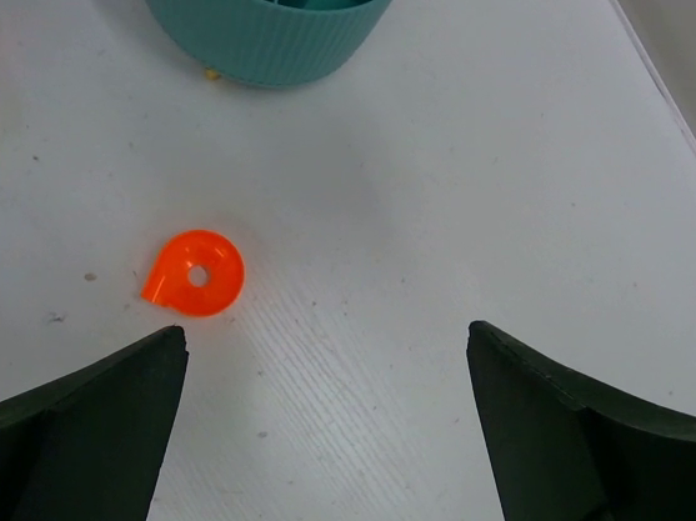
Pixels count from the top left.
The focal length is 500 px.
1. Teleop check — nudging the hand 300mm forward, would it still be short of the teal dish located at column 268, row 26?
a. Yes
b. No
b
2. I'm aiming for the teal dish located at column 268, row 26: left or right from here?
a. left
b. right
a
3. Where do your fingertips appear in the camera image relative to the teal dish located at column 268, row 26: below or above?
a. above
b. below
b
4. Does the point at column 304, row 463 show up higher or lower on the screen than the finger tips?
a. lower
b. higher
a
